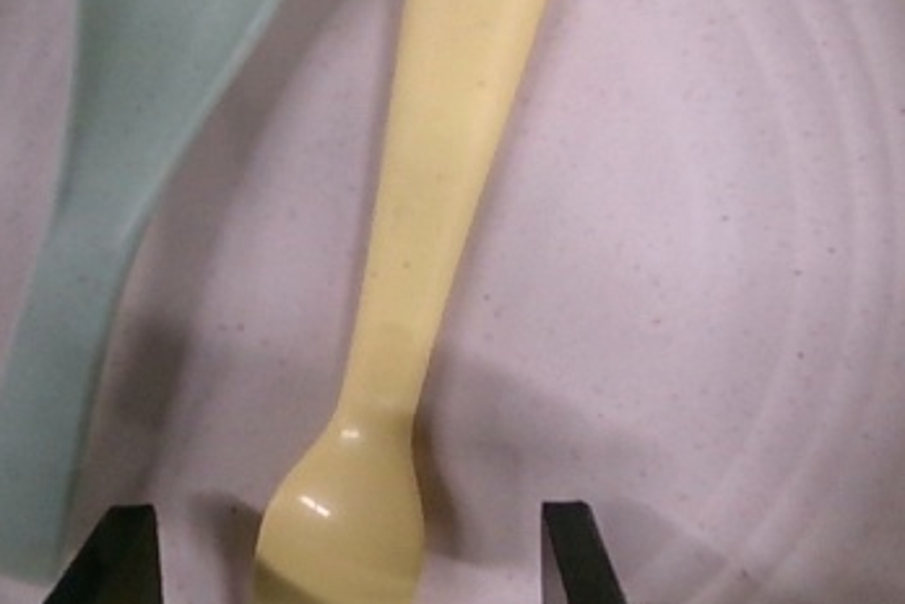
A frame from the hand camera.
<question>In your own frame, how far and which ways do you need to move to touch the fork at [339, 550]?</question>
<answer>Left: 0.2 centimeters, up: 0.3 centimeters, back: 0.5 centimeters.</answer>
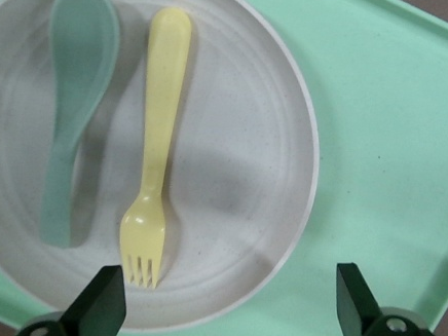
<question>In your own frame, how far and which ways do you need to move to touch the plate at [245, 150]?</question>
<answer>Right: 0.4 centimeters, up: 4.2 centimeters, forward: 6.6 centimeters.</answer>
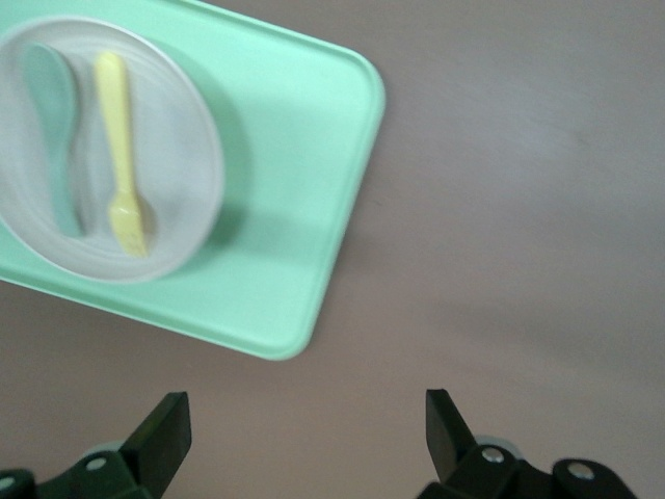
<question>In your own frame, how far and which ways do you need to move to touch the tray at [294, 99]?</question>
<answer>Left: 1.8 centimeters, up: 15.6 centimeters, forward: 15.6 centimeters.</answer>
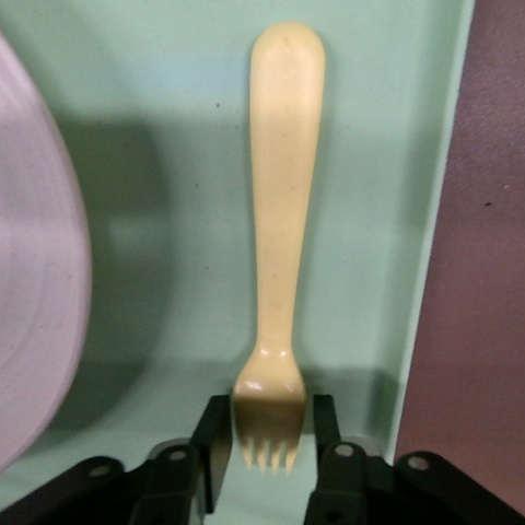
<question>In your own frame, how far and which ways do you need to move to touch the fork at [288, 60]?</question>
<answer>Right: 0.7 centimeters, up: 12.0 centimeters, back: 3.6 centimeters.</answer>
